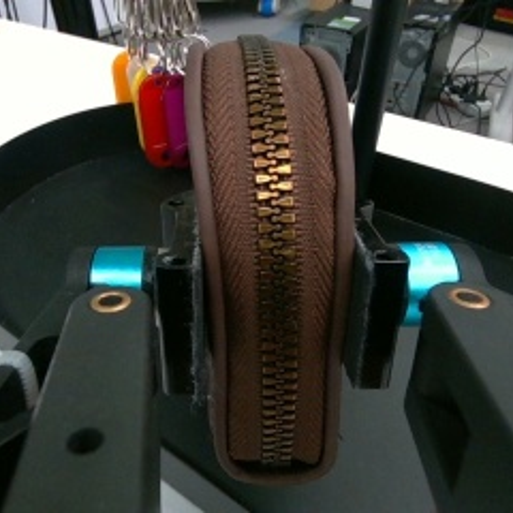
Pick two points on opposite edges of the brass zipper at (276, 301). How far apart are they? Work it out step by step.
Real size ≈ 9.2 cm
Endpoints: (263, 40), (285, 465)
Size in the image = √((285 - 263)² + (465 - 40)²) = 426 px
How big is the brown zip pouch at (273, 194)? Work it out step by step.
Real size ≈ 9.9 cm
Endpoints: (261, 37), (297, 480)
Size in the image = √((297 - 261)² + (480 - 37)²) = 444 px
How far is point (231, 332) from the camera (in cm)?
9.0
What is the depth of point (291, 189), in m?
0.084
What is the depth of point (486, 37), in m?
2.080
